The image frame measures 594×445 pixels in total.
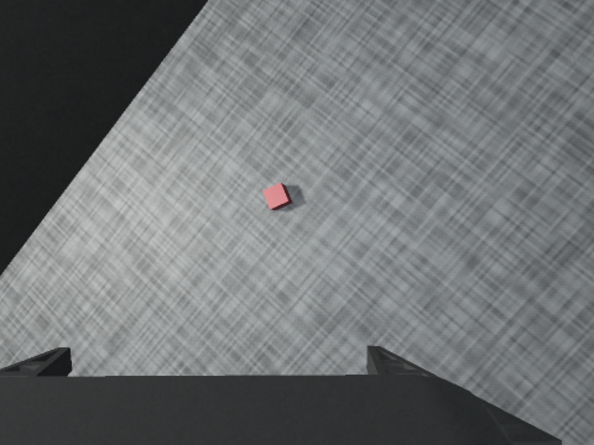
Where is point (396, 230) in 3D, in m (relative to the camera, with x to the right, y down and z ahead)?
(0.089, 0.007, 0.410)

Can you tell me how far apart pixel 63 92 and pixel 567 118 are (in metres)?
0.790

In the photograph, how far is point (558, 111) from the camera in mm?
387

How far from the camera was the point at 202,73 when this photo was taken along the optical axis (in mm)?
459

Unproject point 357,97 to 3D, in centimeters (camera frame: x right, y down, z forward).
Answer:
(5.5, -11.6, 42.4)

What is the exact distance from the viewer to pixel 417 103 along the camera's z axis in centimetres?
41.2

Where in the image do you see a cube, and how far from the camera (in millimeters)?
(277, 197), 416 millimeters

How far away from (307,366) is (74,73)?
27.07 inches

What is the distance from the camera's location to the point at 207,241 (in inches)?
17.64

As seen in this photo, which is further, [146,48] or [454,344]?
[146,48]

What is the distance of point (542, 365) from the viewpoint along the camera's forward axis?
0.379 m

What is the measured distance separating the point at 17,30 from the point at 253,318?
0.581 metres

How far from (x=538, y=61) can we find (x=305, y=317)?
0.302 meters

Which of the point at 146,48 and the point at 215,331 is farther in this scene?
the point at 146,48

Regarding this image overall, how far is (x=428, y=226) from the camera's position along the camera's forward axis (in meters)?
0.404

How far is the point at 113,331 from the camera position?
0.465 metres

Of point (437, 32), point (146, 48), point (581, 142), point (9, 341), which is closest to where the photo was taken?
point (581, 142)

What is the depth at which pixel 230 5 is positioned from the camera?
0.456m
